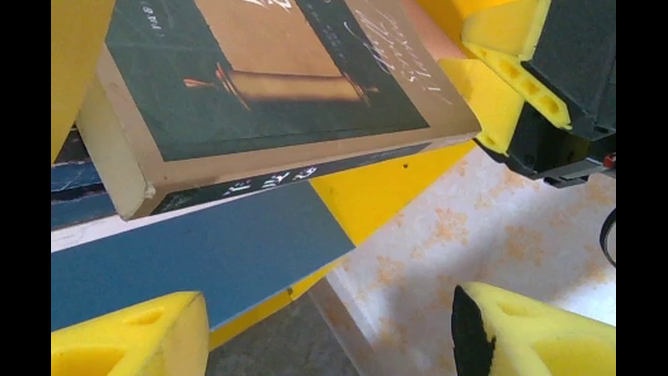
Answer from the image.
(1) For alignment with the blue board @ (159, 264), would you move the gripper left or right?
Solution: left
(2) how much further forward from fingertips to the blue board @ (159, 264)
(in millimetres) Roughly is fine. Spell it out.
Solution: two hundred seventy-two millimetres
